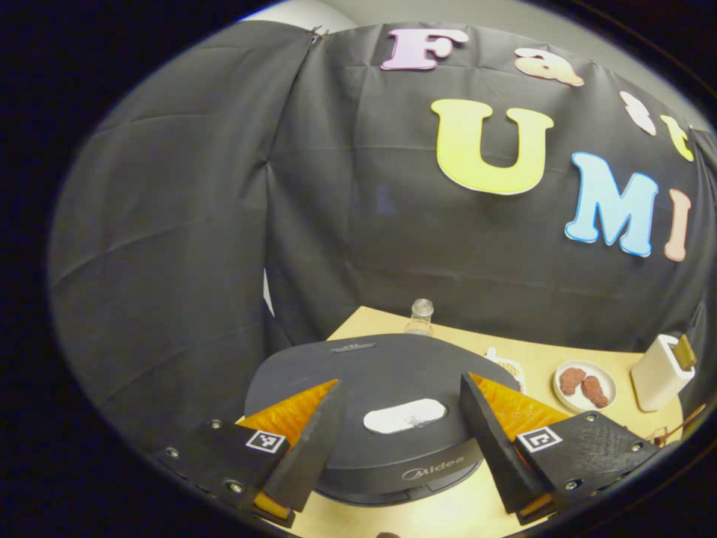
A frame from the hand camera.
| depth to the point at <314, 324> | 90 centimetres |
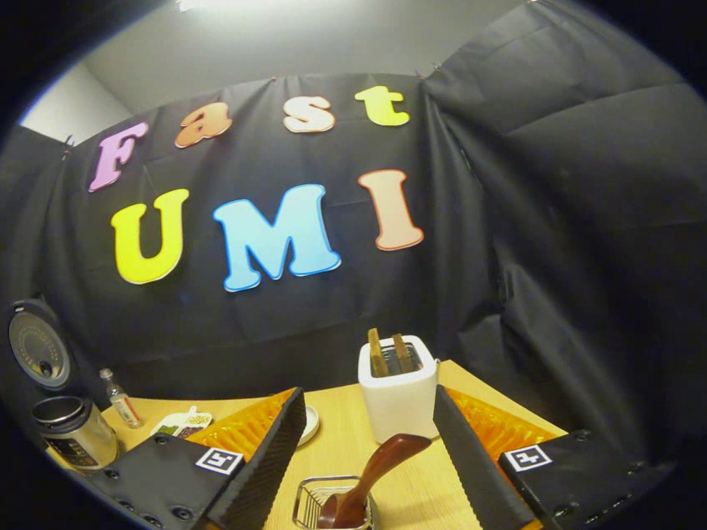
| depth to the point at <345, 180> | 80 centimetres |
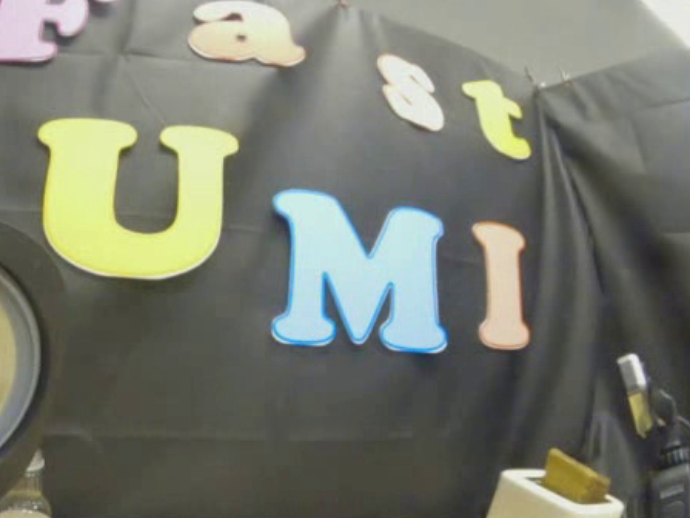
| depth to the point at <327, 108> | 106 centimetres |
